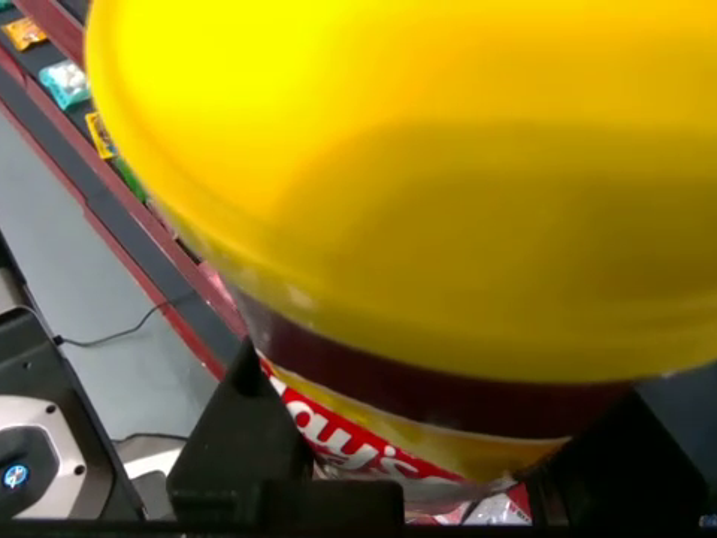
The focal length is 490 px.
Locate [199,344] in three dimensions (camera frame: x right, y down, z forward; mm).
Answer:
(-384, 184, 1194)

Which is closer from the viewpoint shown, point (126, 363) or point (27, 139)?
point (126, 363)

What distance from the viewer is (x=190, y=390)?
1209 mm

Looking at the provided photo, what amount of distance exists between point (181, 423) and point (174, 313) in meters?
0.27

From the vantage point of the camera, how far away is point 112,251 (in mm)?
1353

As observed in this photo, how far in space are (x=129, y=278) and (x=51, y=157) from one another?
18.97 inches

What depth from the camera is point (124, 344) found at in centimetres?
125.8

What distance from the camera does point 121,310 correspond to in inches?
50.74

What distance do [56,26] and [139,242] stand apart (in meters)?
0.84

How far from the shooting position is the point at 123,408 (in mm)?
1194

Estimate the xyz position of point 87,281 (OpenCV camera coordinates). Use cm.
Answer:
(-72.6, 3.5, 132.7)

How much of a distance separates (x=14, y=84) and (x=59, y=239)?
58.7cm

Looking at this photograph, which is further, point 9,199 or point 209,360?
point 9,199

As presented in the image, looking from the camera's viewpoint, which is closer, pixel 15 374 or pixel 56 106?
pixel 15 374

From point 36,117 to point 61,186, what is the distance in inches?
9.89

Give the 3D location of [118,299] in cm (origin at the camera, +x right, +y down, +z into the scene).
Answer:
(-63.0, 8.2, 130.1)

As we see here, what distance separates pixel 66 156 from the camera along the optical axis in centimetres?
145.5

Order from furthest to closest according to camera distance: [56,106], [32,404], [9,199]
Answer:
[9,199]
[56,106]
[32,404]

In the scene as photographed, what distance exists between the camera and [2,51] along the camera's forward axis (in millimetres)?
1071

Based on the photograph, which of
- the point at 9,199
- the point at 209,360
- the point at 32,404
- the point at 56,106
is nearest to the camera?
the point at 32,404

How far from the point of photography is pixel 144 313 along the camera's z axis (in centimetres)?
128.5

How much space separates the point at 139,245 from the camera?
130.1 centimetres

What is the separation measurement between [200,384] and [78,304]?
407 millimetres
